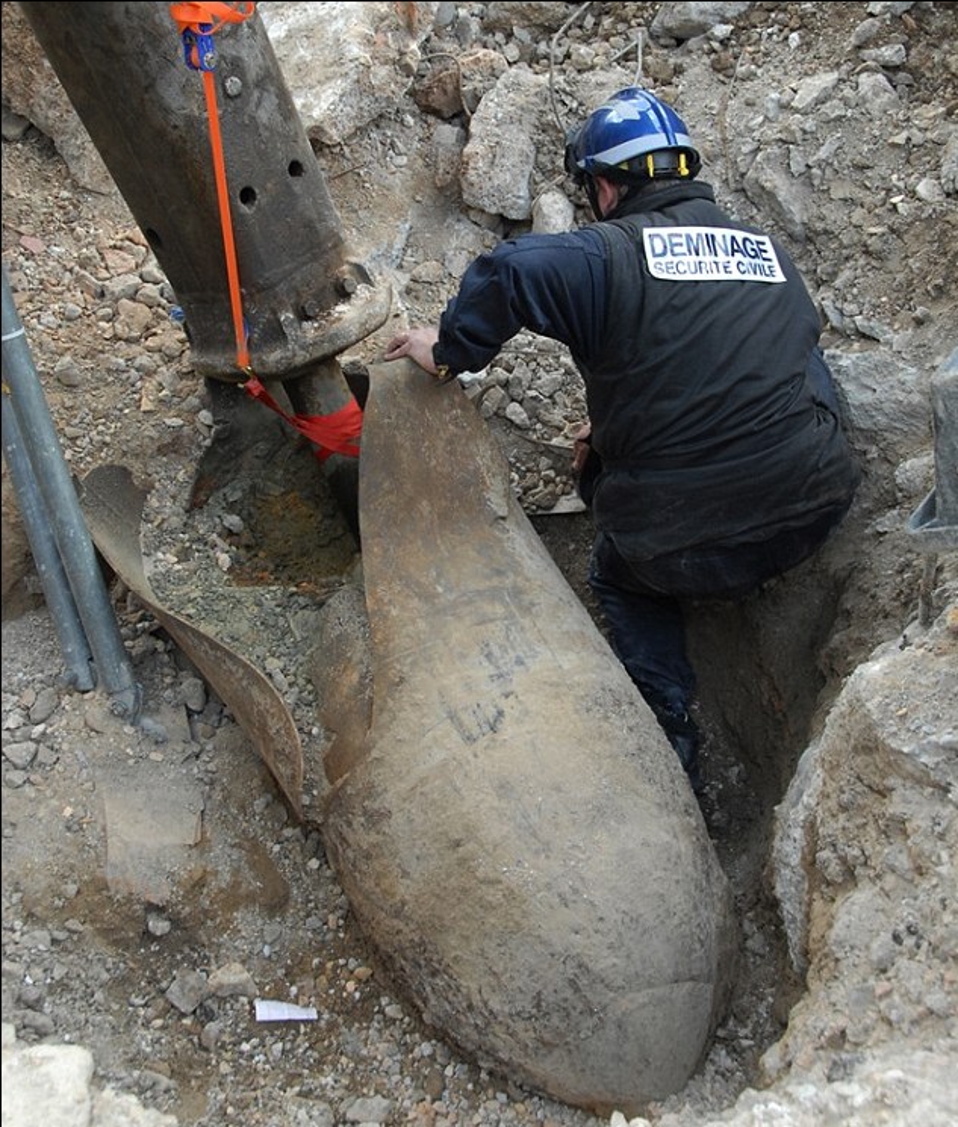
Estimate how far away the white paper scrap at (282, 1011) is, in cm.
247.1
